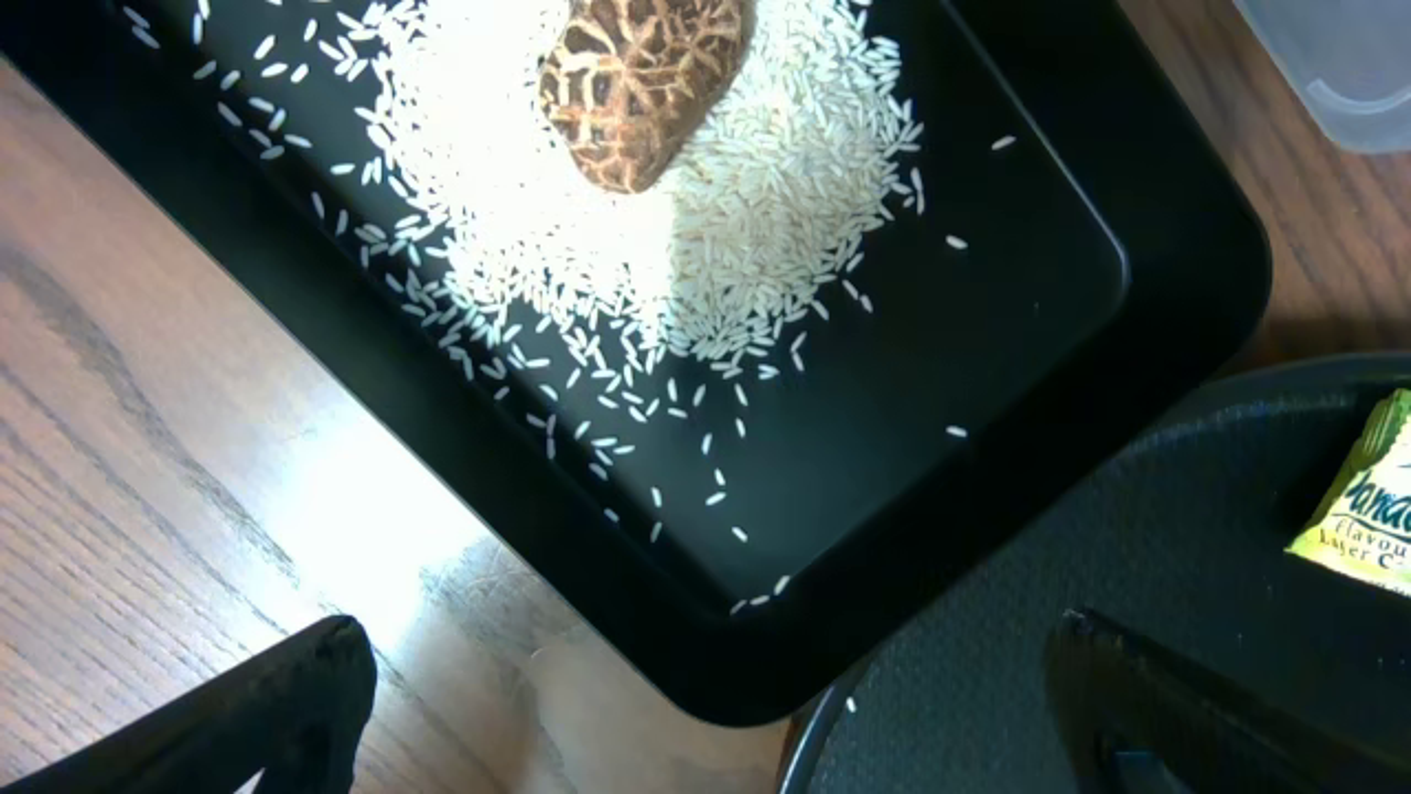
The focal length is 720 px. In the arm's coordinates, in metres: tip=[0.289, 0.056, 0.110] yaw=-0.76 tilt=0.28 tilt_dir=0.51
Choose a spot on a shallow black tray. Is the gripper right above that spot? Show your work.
Shallow black tray: at (1037, 338)
Where the gripper would land: (673, 437)
Error right in the picture ≈ 0.108 m
Error up in the picture ≈ 0.029 m
Picture right, in the arm's axes = (cos(yaw), sin(yaw)) = (cos(-0.76), sin(-0.76)) = (0.725, -0.689)
Picture up, in the arm's axes = (-sin(yaw), cos(yaw)) = (0.689, 0.725)
Move = error right · picture right + error up · picture up = 0.108 · (0.725, -0.689) + 0.029 · (0.689, 0.725) = (0.098, -0.053) m
Target = tip + move = (0.289, 0.056) + (0.098, -0.053) = (0.387, 0.003) m
Distance to move = √(0.098² + (-0.053)²) = 0.111 m
Lined up (within 0.02 m)? 0.111 ≥ 0.02, so no
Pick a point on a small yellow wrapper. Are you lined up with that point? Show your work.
Small yellow wrapper: at (1354, 539)
Where the gripper would land: (673, 437)
Error right in the picture ≈ 0.209 m
Error up in the picture ≈ -0.031 m
Picture right, in the arm's axes = (cos(yaw), sin(yaw)) = (cos(-0.76), sin(-0.76)) = (0.725, -0.689)
Picture up, in the arm's axes = (-sin(yaw), cos(yaw)) = (0.689, 0.725)
Move = error right · picture right + error up · picture up = 0.209 · (0.725, -0.689) + (-0.031) · (0.689, 0.725) = (0.130, -0.166) m
Target = tip + move = (0.289, 0.056) + (0.130, -0.166) = (0.419, -0.110) m
Distance to move = √(0.130² + (-0.166)²) = 0.211 m
Lined up (within 0.02 m)? 0.211 ≥ 0.02, so no
